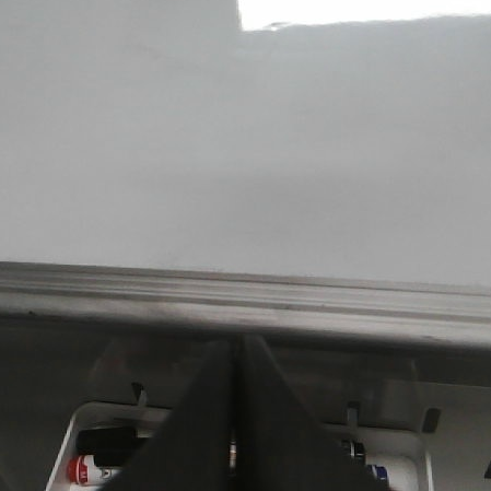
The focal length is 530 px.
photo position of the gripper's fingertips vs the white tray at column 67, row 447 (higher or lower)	higher
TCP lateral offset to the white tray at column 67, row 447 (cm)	left: 10
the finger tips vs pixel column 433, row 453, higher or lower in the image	higher
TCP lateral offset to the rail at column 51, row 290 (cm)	left: 7
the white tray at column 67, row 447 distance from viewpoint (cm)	30
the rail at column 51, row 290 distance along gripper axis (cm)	8
